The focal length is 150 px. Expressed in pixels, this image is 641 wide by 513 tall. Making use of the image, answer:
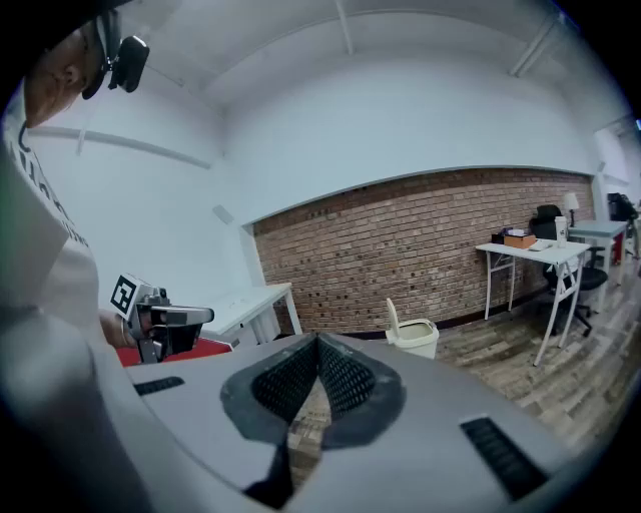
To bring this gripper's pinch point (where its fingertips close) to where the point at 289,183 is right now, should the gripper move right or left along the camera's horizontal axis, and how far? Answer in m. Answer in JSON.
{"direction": "left", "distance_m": 0.255}

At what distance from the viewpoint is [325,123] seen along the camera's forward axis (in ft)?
3.540

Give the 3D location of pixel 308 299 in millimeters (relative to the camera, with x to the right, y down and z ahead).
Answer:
(-107, 416, 1529)

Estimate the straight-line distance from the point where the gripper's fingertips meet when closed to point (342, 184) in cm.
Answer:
123.1

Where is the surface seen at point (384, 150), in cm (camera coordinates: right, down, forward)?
(51.3, -85.7, 99.9)

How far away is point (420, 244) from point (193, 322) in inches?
57.37

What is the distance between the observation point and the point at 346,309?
143.3 centimetres

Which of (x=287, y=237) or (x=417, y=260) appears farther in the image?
(x=287, y=237)

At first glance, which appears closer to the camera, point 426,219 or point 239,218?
point 426,219

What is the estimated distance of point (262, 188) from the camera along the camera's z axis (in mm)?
1333

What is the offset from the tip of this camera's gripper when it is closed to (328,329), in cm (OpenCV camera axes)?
(9.8, 69.4, 141.5)

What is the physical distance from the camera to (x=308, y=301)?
1.533 meters

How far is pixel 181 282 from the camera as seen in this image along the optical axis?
0.904m

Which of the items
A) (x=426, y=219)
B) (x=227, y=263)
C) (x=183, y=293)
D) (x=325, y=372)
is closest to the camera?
(x=325, y=372)

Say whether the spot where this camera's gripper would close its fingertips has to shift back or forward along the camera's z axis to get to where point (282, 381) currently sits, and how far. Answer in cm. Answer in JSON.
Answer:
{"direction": "back", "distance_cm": 3.9}

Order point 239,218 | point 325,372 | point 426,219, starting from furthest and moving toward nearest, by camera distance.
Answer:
point 239,218 > point 426,219 > point 325,372

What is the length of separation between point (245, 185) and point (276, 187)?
1.272ft

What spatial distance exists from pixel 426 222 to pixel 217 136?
2396mm

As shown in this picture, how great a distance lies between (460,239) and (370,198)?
2.917 feet

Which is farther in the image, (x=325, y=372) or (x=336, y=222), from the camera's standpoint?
(x=336, y=222)

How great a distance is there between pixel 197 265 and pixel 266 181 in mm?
965

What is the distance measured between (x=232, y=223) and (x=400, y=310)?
186.1cm

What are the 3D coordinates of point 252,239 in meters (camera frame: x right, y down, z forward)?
(-0.744, -0.211, 1.609)

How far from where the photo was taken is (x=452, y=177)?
98.0 centimetres

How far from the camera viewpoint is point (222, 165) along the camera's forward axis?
136.8cm

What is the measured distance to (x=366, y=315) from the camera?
4.537ft

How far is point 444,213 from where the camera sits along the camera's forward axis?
105.6 centimetres
